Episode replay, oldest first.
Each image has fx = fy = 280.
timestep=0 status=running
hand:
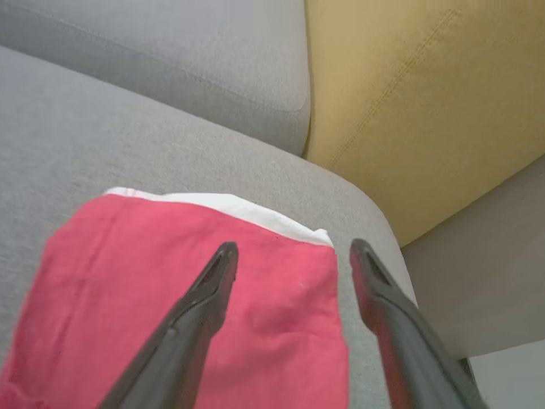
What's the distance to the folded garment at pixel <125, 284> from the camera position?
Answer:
about 0.170 m
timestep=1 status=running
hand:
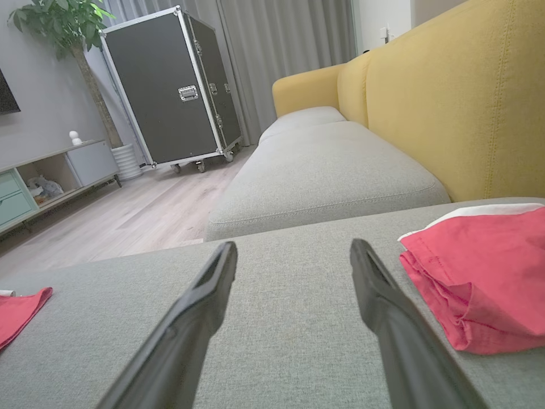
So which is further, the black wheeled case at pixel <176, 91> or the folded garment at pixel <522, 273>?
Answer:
the black wheeled case
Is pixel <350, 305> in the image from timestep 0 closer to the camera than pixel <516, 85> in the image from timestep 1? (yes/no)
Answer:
yes
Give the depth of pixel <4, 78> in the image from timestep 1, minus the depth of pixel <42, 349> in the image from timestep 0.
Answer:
2.136 m
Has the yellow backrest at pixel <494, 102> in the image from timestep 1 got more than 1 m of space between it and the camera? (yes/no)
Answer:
no
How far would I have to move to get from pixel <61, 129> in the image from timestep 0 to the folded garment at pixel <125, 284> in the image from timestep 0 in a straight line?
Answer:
about 0.140 m
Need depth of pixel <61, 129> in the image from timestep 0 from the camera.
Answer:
about 0.226 m
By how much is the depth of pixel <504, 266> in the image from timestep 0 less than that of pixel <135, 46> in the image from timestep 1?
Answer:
1.962 m
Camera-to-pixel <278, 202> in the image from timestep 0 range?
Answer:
about 0.274 m
